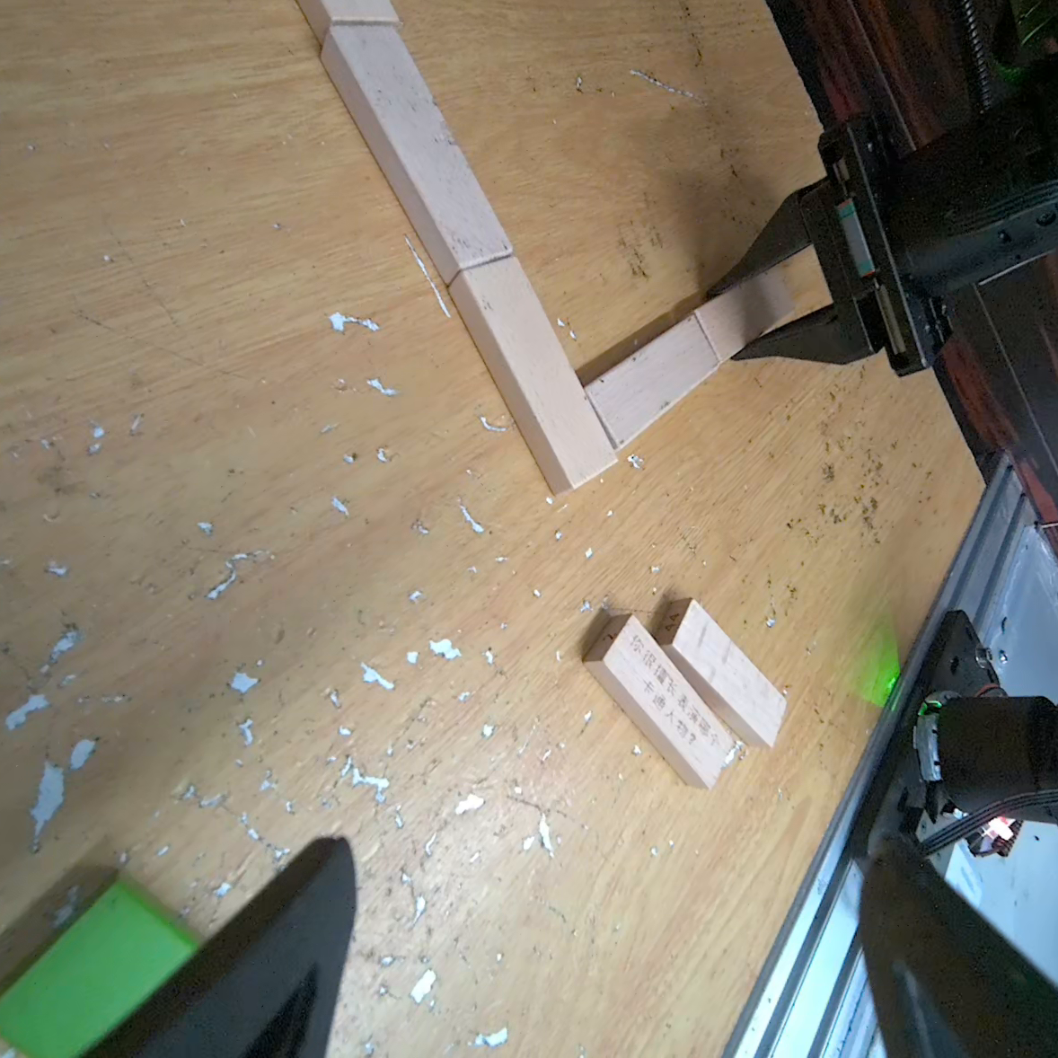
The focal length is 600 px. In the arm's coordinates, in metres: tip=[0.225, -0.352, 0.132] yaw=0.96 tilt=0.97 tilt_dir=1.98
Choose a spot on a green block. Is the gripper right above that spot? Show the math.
Green block: at (95, 970)
Going straight down, the gripper lands at: (358, 804)
Offset right in the picture ≈ -0.059 m
Offset up in the picture ≈ -0.028 m
Picture right, in the arm's axes = (cos(yaw), sin(yaw)) = (cos(0.96), sin(0.96)) = (0.574, 0.819)
Picture up, in the arm's axes = (-sin(yaw), cos(yaw)) = (-0.819, 0.574)
Move = offset right × picture right + offset up × picture up = -0.059 × (0.574, 0.819) + (-0.028) × (-0.819, 0.574) = (-0.011, -0.064) m
Goal = tip + move = (0.225, -0.352) + (-0.011, -0.064) = (0.214, -0.416) m
Length of the move = √((-0.011)² + (-0.064)²) = 0.065 m
Lined up (within 0.02 m)? 0.065 ≥ 0.02, so no
